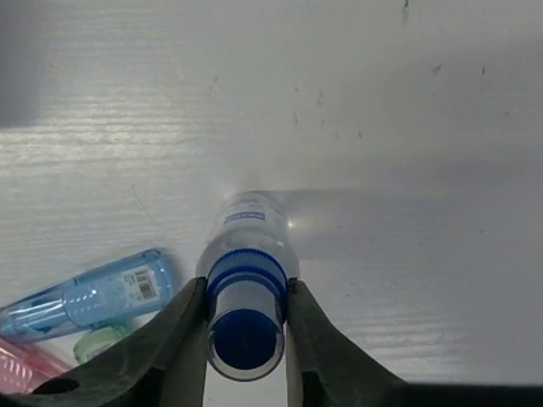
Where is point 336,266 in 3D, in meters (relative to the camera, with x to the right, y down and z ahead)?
(0.030, 0.029, 0.236)

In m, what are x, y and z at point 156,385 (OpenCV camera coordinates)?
(-0.018, 0.028, 0.077)

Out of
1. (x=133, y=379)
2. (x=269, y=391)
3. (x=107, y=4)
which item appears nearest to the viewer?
(x=133, y=379)

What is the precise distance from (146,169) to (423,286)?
13.7 cm

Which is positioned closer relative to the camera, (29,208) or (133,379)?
(133,379)

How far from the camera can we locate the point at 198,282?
0.14 m

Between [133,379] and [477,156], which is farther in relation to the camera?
[477,156]

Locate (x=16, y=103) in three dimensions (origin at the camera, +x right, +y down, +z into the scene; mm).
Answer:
(-111, -44, 225)

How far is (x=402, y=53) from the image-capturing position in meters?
0.22

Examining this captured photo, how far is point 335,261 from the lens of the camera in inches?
9.28

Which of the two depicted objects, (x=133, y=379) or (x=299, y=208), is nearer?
(x=133, y=379)

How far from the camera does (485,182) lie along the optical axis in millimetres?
230

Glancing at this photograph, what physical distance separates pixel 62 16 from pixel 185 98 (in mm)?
61

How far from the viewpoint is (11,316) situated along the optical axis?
9.03 inches

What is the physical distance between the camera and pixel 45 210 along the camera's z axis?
23.2 centimetres

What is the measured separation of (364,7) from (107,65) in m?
0.11

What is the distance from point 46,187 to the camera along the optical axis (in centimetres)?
23.1

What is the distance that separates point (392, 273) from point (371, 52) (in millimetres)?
98

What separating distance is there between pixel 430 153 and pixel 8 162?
187 mm

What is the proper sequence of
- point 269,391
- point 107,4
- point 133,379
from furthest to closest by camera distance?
point 269,391
point 107,4
point 133,379

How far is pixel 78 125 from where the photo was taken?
0.23 m

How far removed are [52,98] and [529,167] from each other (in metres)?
0.21

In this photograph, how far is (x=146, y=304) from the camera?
0.740 feet
